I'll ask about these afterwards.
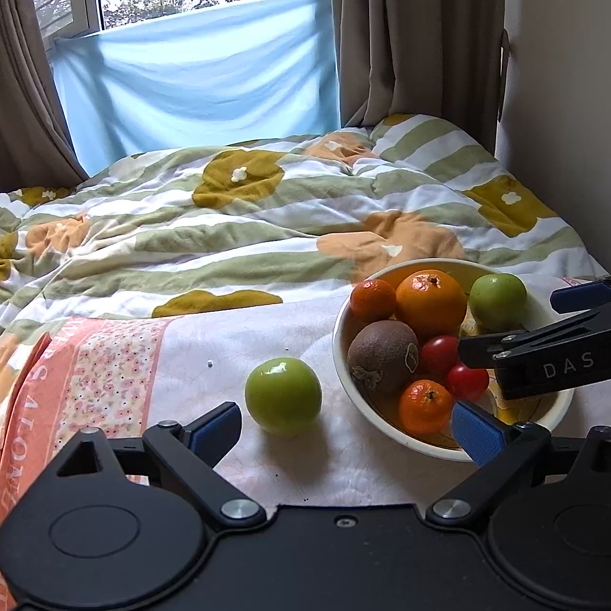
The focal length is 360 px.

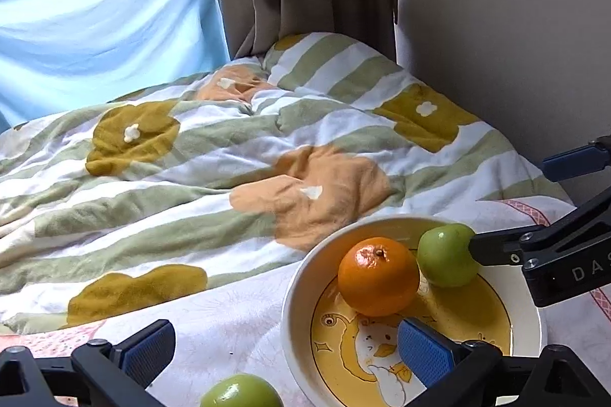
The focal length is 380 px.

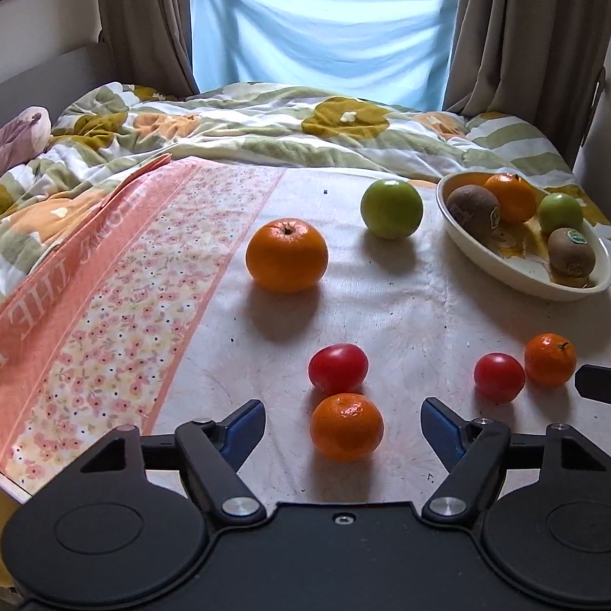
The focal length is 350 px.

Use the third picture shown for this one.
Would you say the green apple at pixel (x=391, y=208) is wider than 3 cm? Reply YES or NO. YES
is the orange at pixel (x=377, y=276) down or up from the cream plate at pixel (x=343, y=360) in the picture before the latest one Up
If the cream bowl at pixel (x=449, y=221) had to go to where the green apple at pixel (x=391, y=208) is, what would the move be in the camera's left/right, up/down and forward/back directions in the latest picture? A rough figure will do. Left by 5 cm, then up by 1 cm, then back by 0 cm
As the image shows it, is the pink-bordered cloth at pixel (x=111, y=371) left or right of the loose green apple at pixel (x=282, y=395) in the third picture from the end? Left
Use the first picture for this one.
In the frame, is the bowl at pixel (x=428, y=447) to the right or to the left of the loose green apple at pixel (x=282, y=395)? Right
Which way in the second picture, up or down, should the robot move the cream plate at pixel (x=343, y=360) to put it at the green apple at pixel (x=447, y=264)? Up
